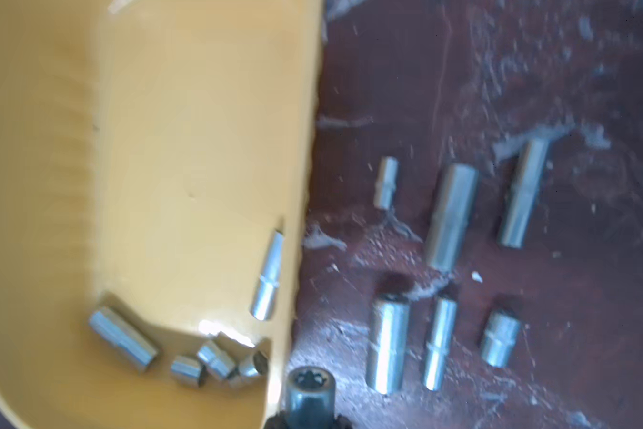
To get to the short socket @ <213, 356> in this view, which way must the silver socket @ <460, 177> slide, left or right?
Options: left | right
left
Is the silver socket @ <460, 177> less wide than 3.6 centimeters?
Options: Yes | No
Yes
